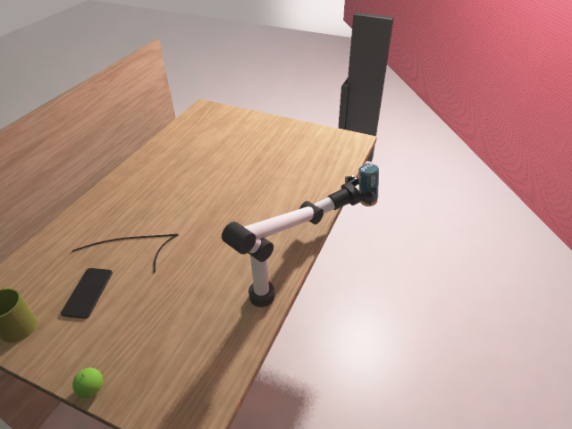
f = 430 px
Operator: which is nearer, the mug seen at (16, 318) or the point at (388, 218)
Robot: mug seen at (16, 318)
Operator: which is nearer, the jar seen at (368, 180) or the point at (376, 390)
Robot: jar seen at (368, 180)
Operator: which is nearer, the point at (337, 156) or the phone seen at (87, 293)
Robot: phone seen at (87, 293)
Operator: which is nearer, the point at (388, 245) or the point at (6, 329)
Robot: point at (6, 329)
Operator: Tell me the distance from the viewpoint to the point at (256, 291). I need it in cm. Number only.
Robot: 111
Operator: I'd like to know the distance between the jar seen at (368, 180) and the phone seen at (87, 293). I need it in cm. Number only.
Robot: 85
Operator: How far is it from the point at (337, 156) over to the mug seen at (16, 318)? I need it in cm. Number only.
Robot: 113
